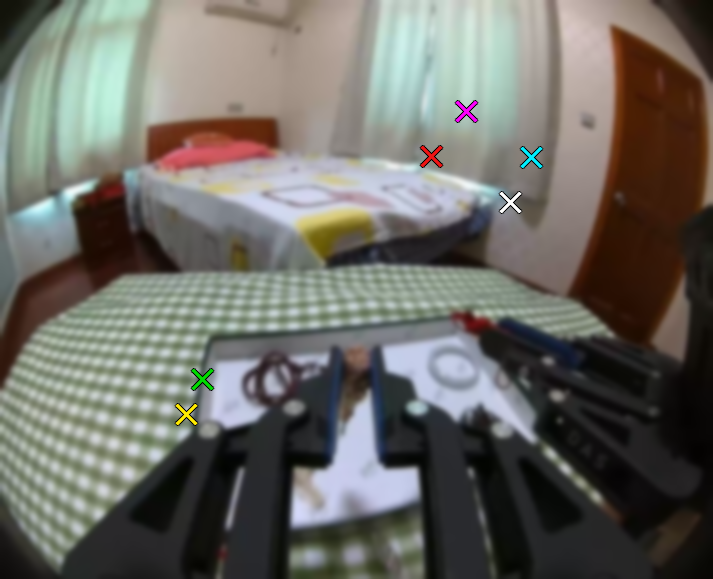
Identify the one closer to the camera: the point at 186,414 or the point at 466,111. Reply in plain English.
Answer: Should be the point at 186,414.
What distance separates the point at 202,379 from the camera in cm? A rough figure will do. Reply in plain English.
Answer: It's about 23 centimetres away.
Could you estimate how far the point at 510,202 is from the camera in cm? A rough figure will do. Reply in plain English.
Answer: 145 centimetres from the camera.
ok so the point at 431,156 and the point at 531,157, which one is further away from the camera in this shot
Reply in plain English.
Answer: It would be the point at 431,156.
